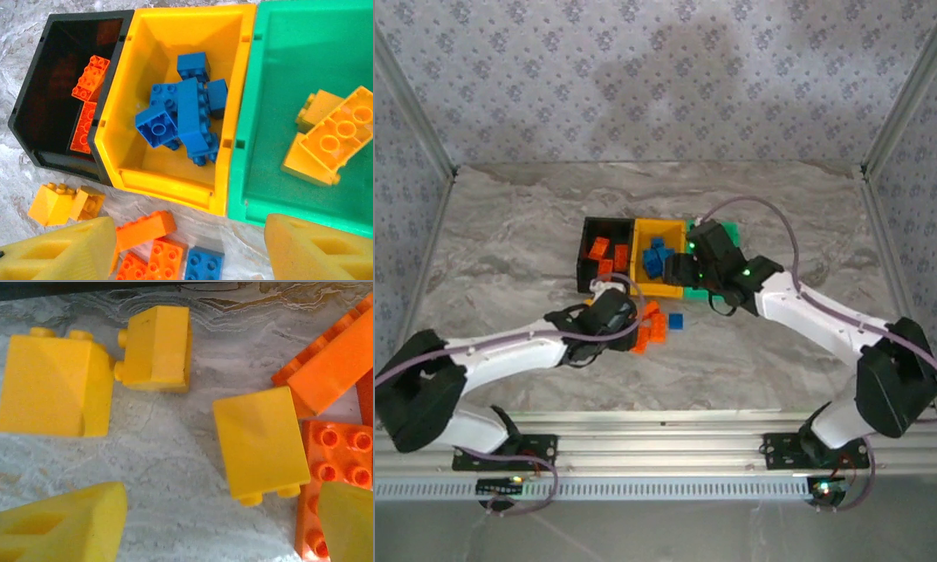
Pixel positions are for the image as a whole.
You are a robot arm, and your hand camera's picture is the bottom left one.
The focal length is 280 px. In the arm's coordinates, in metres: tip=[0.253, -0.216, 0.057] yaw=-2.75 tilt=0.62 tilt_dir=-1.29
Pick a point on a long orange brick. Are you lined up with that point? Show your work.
Long orange brick: pixel (351, 347)
Going straight down, the gripper lands at: (216, 480)
Offset right in the picture ≈ 0.055 m
Offset up in the picture ≈ 0.057 m
Picture right, in the arm's axes = (cos(yaw), sin(yaw)) = (cos(-2.75), sin(-2.75)) = (-0.924, -0.382)
Picture up, in the arm's axes = (-sin(yaw), cos(yaw)) = (0.382, -0.924)
Move = offset right × picture right + offset up × picture up = 0.055 × (-0.924, -0.382) + 0.057 × (0.382, -0.924) = (-0.029, -0.074) m
New position = tip + move = (0.253, -0.216) + (-0.029, -0.074) = (0.224, -0.290) m
Length of the move = √((-0.029)² + (-0.074)²) = 0.079 m
Lined up (within 0.02 m)? 0.079 ≥ 0.02, so no
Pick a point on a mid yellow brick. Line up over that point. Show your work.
Mid yellow brick: pixel (262, 443)
Going straight down, the gripper lands at: (216, 480)
Offset right in the picture ≈ 0.016 m
Offset up in the picture ≈ 0.018 m
Picture right, in the arm's axes = (cos(yaw), sin(yaw)) = (cos(-2.75), sin(-2.75)) = (-0.924, -0.382)
Picture up, in the arm's axes = (-sin(yaw), cos(yaw)) = (0.382, -0.924)
Move = offset right × picture right + offset up × picture up = 0.016 × (-0.924, -0.382) + 0.018 × (0.382, -0.924) = (-0.008, -0.023) m
New position = tip + move = (0.253, -0.216) + (-0.008, -0.023) = (0.245, -0.239) m
Length of the move = √((-0.008)² + (-0.023)²) = 0.024 m
Already lined up (within 0.02 m)? 0.024 ≥ 0.02, so no
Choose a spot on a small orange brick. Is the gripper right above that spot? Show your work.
Small orange brick: pixel (334, 459)
Going straight down, the gripper lands at: (216, 480)
Offset right in the picture ≈ 0.055 m
Offset up in the picture ≈ 0.011 m
Picture right, in the arm's axes = (cos(yaw), sin(yaw)) = (cos(-2.75), sin(-2.75)) = (-0.924, -0.382)
Picture up, in the arm's axes = (-sin(yaw), cos(yaw)) = (0.382, -0.924)
Move = offset right × picture right + offset up × picture up = 0.055 × (-0.924, -0.382) + 0.011 × (0.382, -0.924) = (-0.047, -0.031) m
New position = tip + move = (0.253, -0.216) + (-0.047, -0.031) = (0.206, -0.247) m
Length of the move = √((-0.047)² + (-0.031)²) = 0.056 m
Lined up (within 0.02 m)? 0.056 ≥ 0.02, so no
